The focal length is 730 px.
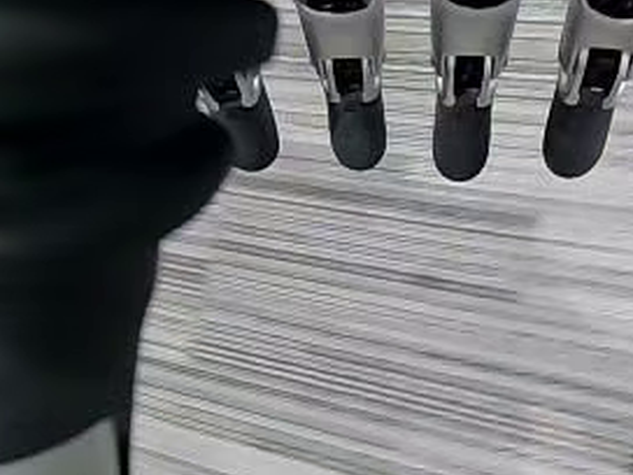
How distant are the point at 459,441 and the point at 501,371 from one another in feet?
0.25

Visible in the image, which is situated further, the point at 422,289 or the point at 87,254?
the point at 422,289

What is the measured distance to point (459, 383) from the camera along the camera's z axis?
654 millimetres

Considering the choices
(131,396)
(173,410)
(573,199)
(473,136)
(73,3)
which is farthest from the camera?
(173,410)

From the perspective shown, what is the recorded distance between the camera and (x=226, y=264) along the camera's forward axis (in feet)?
2.64

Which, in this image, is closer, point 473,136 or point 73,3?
point 73,3

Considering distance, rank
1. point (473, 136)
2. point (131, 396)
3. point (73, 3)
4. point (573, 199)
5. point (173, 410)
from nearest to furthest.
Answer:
point (73, 3) < point (131, 396) < point (473, 136) < point (573, 199) < point (173, 410)

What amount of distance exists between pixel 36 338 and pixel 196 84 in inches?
1.09

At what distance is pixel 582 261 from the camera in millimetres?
625

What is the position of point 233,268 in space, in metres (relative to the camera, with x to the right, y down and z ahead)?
(-0.087, 0.035, 0.801)

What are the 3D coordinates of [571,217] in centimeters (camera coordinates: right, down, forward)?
(22.6, -1.9, 63.8)

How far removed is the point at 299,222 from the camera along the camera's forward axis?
2.536 ft

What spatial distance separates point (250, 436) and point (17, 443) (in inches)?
27.67

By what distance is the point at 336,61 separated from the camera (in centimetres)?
15.9

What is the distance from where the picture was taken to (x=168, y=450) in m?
0.79

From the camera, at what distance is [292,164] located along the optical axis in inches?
31.14

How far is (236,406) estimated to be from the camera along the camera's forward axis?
764 mm

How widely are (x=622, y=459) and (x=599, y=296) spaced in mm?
140

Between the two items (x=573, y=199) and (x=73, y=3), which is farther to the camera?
(x=573, y=199)

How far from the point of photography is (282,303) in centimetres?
76.3

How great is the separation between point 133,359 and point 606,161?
2.036 ft

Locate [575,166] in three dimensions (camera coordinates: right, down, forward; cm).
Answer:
(6.2, -1.7, 17.4)

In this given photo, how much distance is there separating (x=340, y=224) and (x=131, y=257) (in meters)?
0.68
